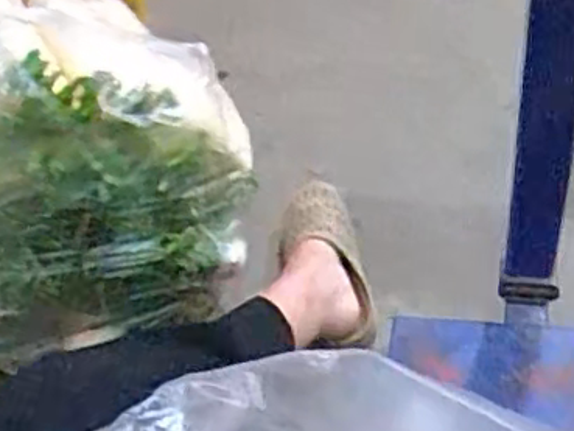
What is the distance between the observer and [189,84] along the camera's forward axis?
33.64 inches

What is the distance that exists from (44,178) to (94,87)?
3.55 inches

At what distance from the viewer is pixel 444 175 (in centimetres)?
129.3

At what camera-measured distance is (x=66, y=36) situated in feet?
2.78

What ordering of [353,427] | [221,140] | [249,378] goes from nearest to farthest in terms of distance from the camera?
[249,378], [353,427], [221,140]

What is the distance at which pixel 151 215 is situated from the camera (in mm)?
876

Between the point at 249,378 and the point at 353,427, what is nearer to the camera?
the point at 249,378

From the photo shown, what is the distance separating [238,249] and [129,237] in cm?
11.8

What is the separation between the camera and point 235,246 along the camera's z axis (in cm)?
93.3

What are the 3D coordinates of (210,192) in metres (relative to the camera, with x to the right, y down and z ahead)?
(-0.074, -0.023, 0.901)

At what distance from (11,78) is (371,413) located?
15.89 inches

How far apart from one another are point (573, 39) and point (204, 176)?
1.251ft

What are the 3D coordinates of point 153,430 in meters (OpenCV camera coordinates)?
(-0.069, 0.113, 0.479)

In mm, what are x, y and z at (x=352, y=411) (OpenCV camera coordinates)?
(48, 142, 632)

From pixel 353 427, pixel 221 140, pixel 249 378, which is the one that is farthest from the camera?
pixel 221 140

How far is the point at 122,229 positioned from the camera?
0.87 metres

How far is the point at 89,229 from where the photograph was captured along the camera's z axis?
85.8 centimetres

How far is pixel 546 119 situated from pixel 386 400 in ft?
1.22

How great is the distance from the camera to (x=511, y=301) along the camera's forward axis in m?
0.98

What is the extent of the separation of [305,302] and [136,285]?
0.585 ft

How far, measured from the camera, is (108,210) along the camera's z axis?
2.805 feet
